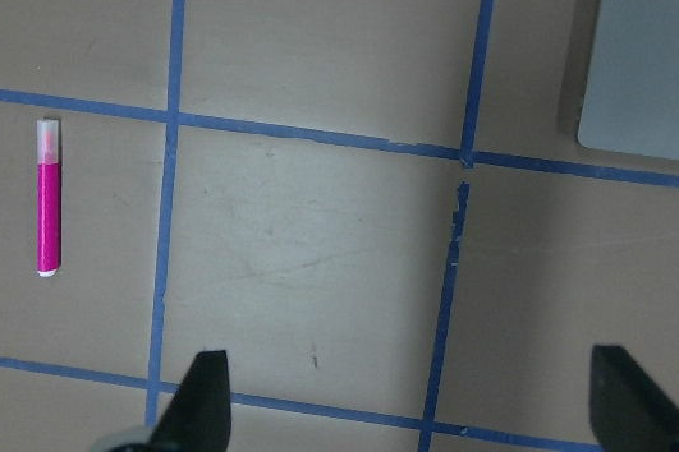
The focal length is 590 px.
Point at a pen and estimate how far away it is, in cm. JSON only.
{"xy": [47, 189], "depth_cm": 49.1}
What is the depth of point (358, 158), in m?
0.481
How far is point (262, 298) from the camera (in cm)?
50.4
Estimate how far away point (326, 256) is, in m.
0.495
